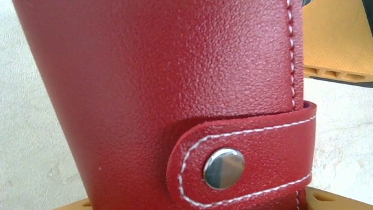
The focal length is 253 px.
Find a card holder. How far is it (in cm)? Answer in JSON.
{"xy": [162, 83], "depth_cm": 5.3}
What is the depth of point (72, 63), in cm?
5.1
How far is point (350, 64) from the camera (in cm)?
13.0
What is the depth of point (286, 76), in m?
0.059
